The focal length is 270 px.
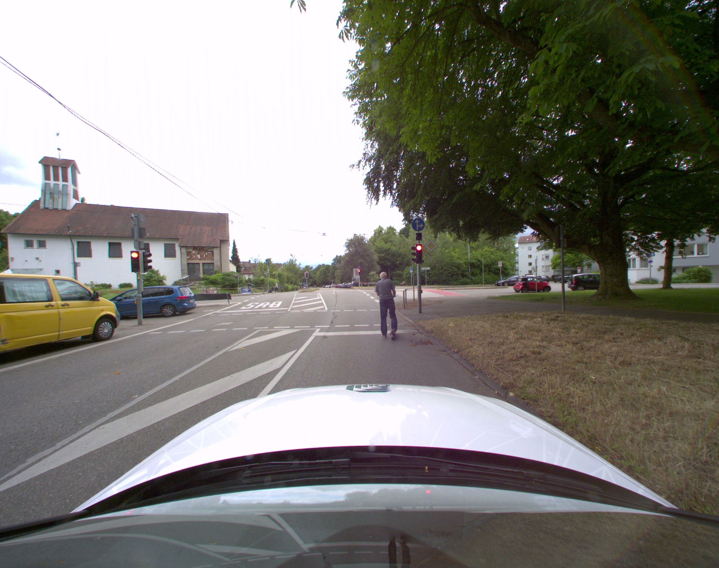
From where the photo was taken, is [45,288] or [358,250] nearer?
[45,288]

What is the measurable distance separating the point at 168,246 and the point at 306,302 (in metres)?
36.0

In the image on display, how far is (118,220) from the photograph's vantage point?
41276 millimetres

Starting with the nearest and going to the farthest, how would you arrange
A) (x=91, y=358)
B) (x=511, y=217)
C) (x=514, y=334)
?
(x=514, y=334), (x=91, y=358), (x=511, y=217)

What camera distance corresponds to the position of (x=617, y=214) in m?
14.5

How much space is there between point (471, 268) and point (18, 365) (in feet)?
147

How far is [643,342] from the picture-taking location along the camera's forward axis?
14.6 feet

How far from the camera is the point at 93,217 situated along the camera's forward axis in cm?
4033

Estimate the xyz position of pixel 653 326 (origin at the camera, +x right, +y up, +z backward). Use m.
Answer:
(5.81, -0.88, -5.40)

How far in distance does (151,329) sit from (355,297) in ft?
48.5

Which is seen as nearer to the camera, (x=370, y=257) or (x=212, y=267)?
(x=212, y=267)

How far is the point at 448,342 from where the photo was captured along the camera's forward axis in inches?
236

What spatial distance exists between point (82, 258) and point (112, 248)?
353 cm

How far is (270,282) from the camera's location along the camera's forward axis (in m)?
51.6

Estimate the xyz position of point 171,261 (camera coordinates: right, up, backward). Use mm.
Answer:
(-30239, 3294, -42066)

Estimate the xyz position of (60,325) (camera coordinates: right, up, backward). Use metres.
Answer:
(-7.58, -1.05, -6.70)

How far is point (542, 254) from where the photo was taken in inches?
2683

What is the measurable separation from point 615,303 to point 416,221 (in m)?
8.34

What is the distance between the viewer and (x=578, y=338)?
16.2 ft

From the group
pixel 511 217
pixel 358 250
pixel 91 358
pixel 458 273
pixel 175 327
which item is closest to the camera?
pixel 91 358

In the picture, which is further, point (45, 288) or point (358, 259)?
point (358, 259)

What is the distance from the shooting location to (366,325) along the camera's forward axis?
31.2ft

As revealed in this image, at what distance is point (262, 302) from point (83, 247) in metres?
36.5
